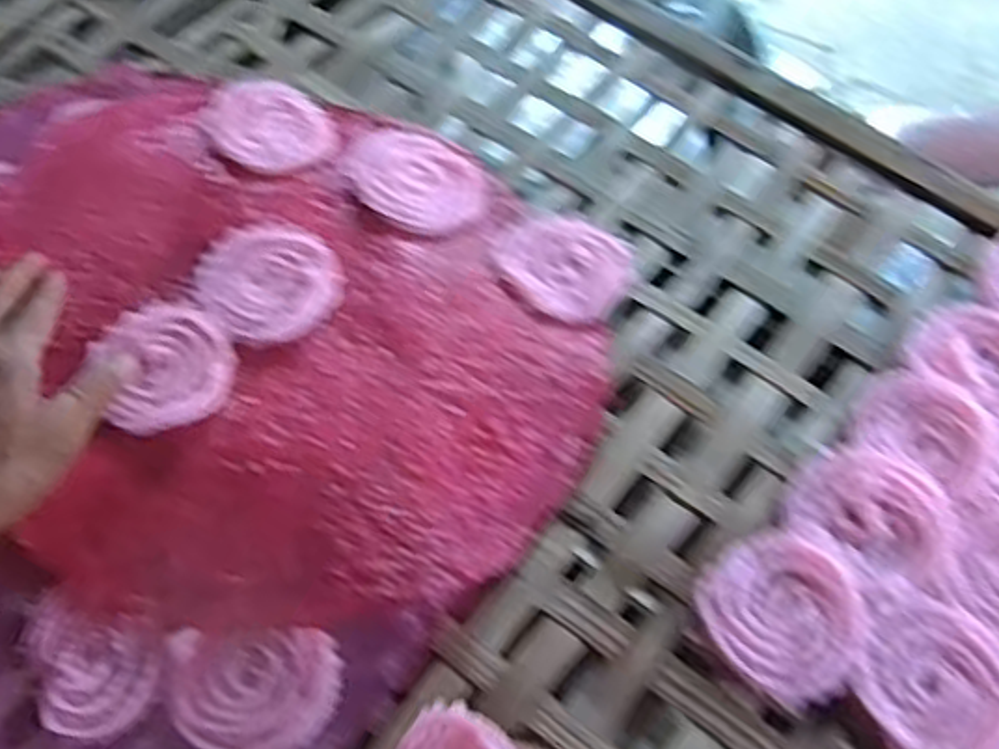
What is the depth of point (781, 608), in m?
0.522
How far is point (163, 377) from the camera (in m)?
0.570
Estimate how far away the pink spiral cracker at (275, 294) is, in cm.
60.9
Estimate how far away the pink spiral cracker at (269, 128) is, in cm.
68.1
